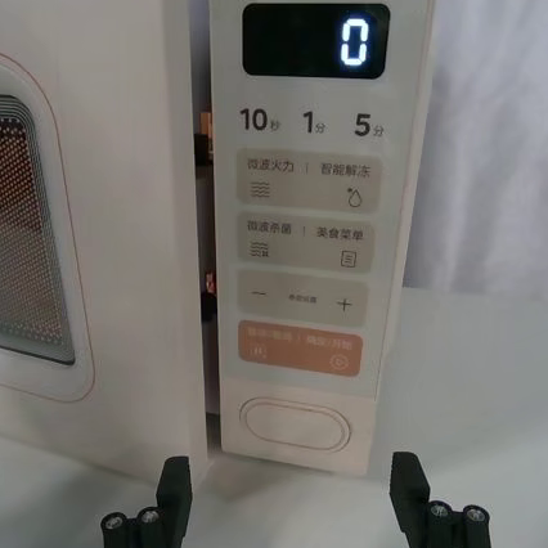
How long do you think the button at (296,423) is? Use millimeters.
57 millimeters
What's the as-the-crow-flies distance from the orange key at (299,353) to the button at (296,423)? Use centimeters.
4.3 centimeters
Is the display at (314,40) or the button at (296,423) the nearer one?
The display
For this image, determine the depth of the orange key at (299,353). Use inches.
9.5 inches
